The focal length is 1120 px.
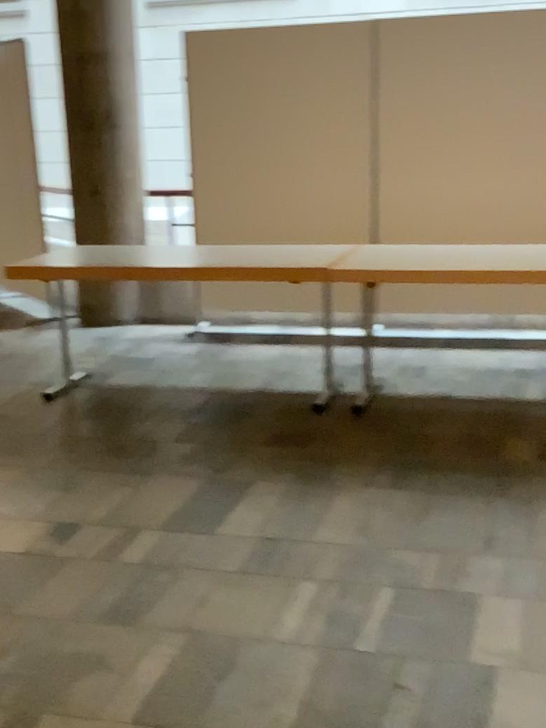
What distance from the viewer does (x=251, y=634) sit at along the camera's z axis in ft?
10.7

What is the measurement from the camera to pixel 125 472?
186 inches

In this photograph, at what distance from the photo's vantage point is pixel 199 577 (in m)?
3.69

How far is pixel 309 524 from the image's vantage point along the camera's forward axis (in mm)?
4118

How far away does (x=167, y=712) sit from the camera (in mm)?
2830

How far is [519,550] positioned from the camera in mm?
3799
